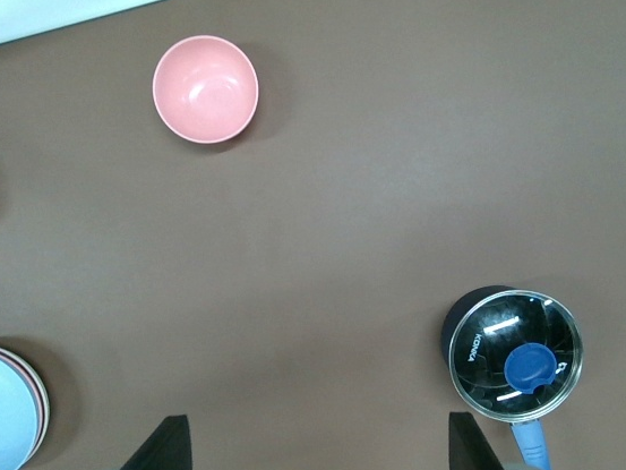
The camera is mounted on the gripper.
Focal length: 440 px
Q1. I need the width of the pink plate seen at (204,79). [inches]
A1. approx. 5.3 inches

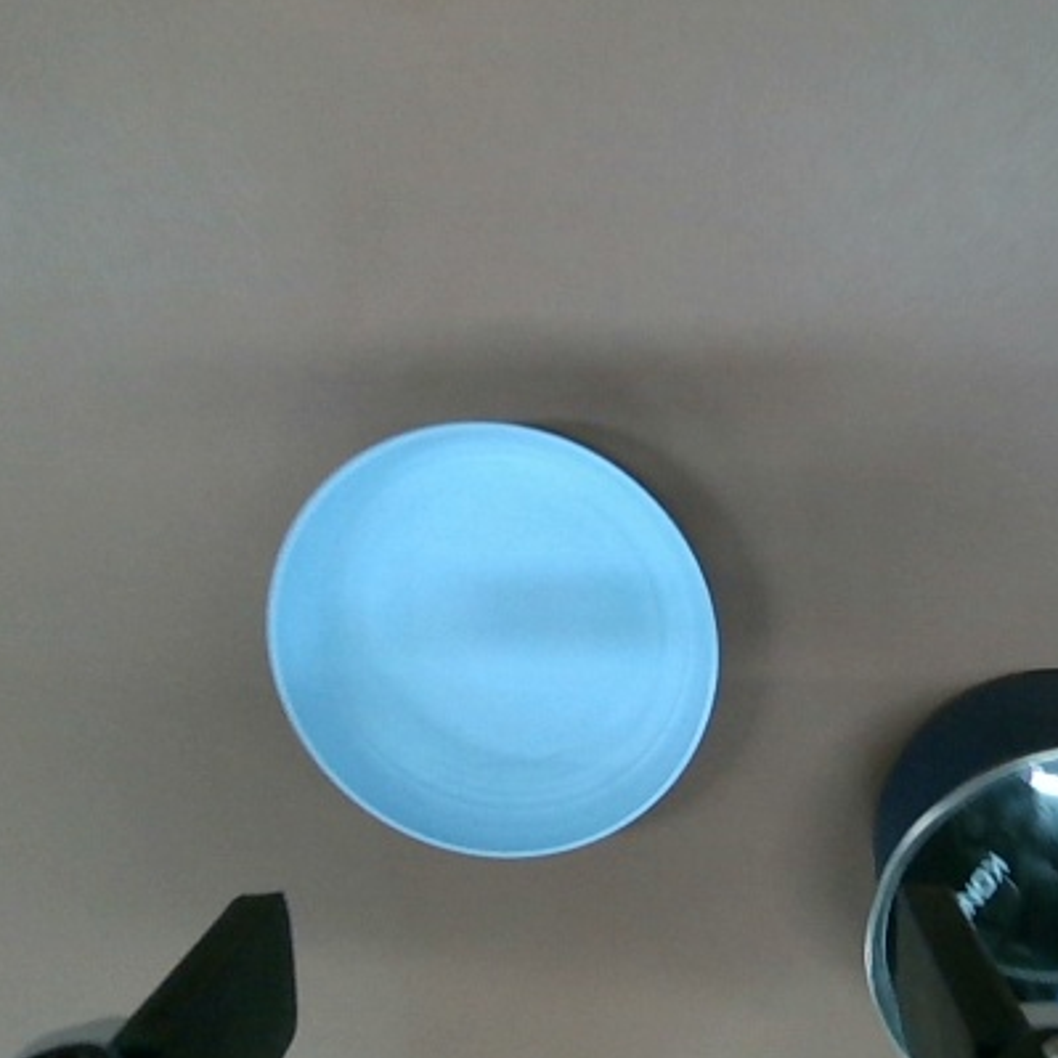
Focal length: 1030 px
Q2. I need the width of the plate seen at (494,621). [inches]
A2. approx. 7.8 inches

